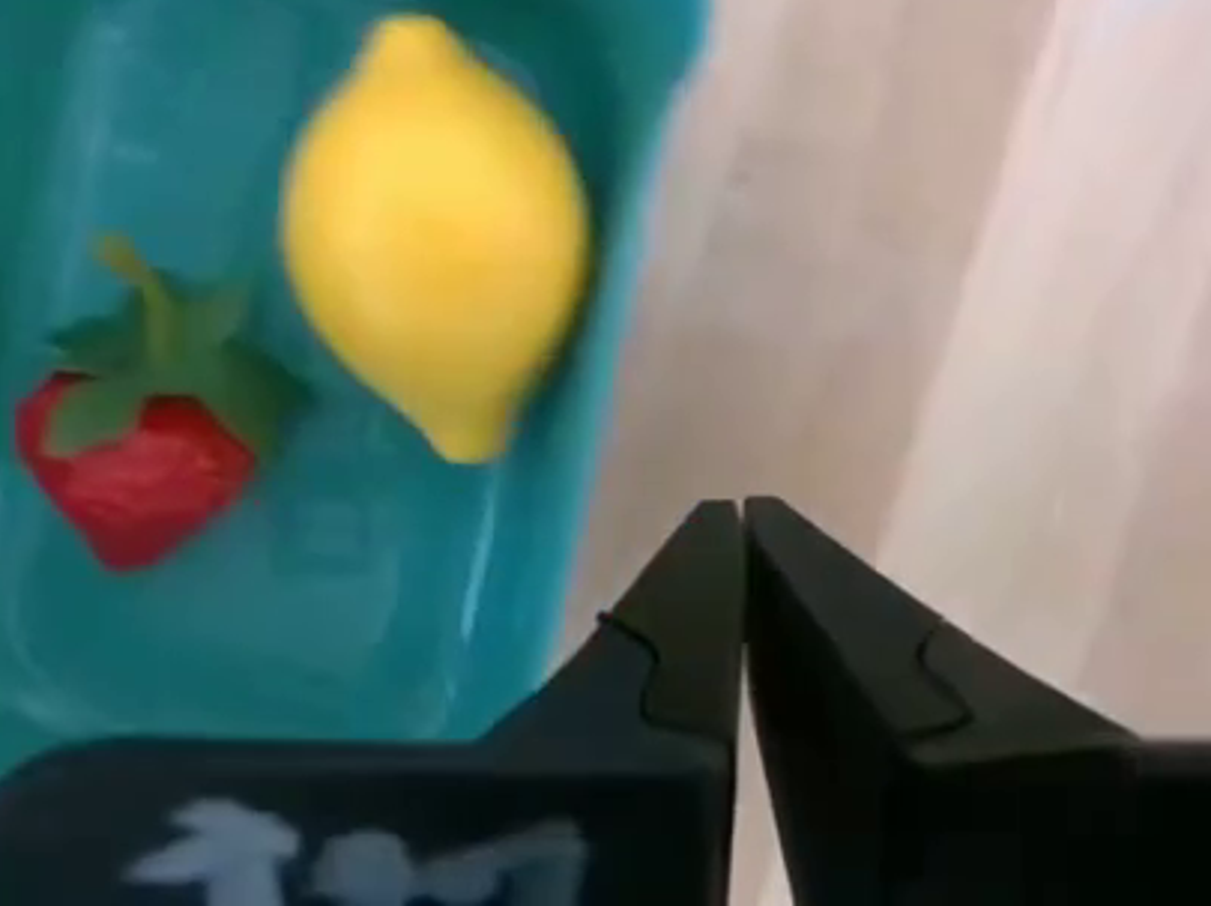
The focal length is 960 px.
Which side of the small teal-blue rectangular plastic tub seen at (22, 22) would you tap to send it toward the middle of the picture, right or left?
left

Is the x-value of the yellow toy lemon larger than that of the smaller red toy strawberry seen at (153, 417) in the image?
yes

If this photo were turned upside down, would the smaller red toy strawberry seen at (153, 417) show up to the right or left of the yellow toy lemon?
right

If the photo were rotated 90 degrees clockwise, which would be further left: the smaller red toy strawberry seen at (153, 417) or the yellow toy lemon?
the smaller red toy strawberry

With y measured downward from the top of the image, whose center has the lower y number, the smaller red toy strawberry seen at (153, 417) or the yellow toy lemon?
the yellow toy lemon

